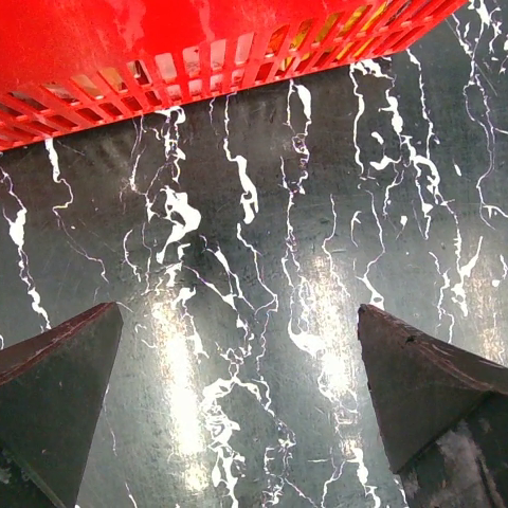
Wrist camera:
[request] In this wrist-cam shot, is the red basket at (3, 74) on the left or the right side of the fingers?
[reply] left
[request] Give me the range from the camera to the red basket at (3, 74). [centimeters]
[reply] 18.5
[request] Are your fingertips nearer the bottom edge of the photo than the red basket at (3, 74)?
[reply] yes
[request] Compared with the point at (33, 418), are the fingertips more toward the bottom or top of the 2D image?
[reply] top
